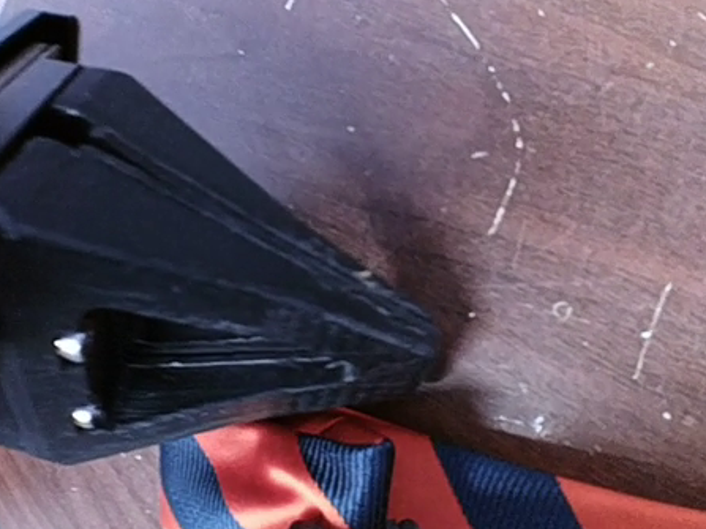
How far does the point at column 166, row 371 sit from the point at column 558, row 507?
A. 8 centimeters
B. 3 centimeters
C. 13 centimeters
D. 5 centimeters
A
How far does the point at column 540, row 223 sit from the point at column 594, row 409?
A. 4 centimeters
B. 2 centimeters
A
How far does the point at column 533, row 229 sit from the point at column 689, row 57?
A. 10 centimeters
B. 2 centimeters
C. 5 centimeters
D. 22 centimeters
C
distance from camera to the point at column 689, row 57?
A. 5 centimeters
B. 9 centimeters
B
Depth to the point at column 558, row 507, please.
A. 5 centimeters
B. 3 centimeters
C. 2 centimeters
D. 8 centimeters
D
